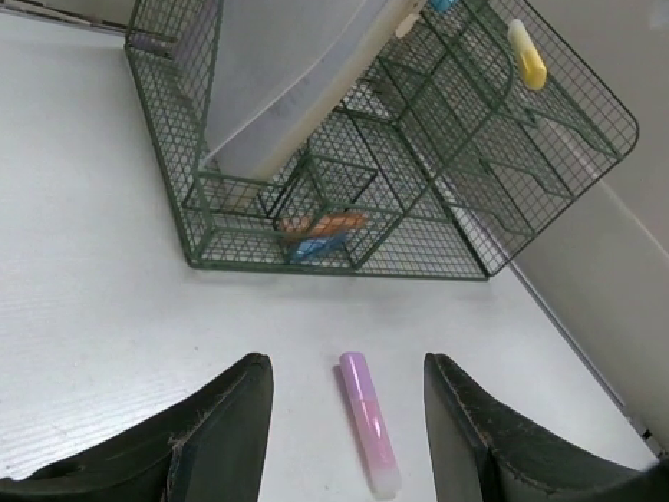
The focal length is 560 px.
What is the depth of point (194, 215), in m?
0.486
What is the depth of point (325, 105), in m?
0.450
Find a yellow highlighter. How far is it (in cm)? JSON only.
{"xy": [531, 68], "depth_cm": 51.8}
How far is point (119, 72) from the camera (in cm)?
55.7
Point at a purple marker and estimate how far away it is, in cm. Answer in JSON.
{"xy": [359, 386], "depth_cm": 45.3}
